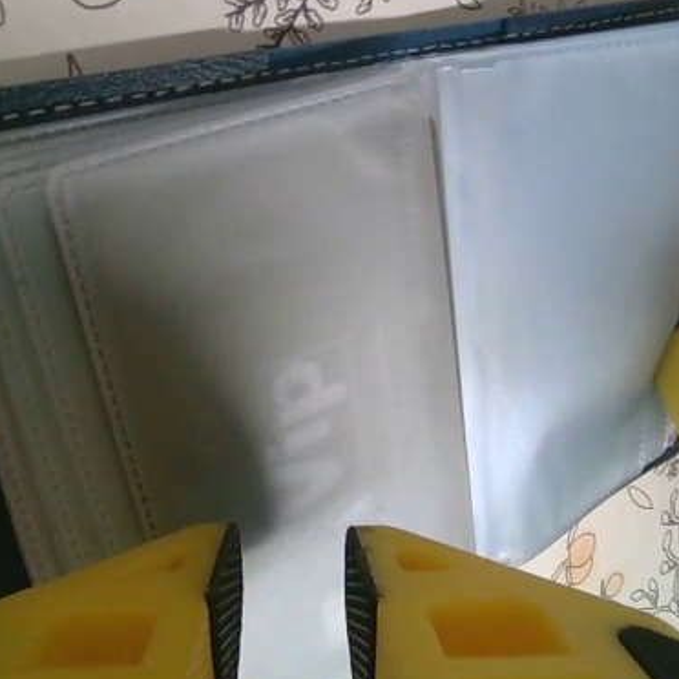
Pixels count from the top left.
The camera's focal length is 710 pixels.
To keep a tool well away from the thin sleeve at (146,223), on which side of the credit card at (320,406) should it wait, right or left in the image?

right

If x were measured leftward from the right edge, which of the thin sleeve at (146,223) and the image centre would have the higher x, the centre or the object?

the object

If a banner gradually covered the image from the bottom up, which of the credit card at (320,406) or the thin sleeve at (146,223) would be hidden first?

the credit card

